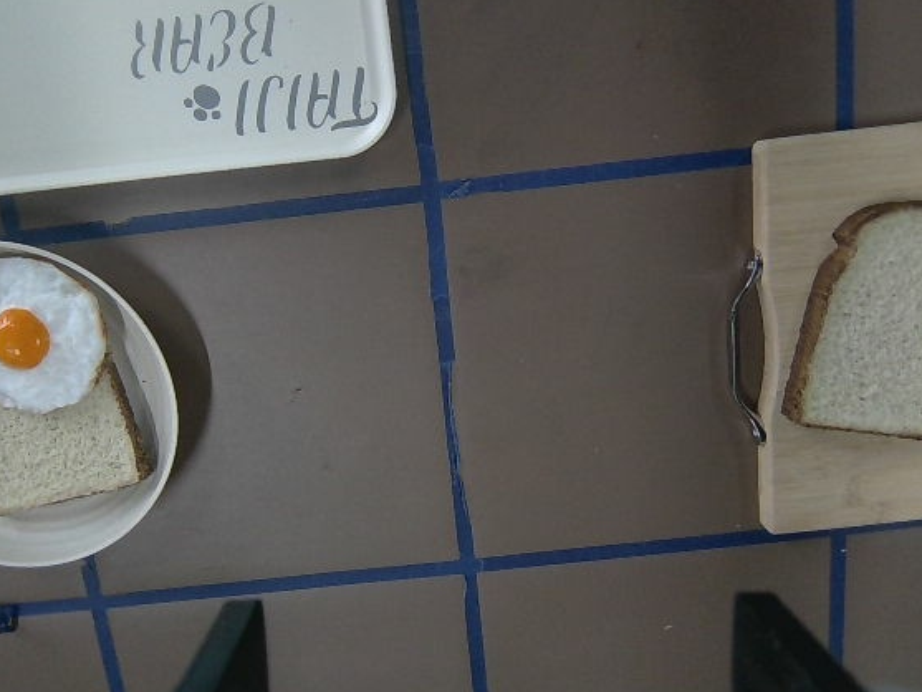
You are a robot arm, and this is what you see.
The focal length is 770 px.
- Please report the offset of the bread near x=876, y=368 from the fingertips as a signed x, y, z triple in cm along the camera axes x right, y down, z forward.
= (24.2, -3.9, 28.4)
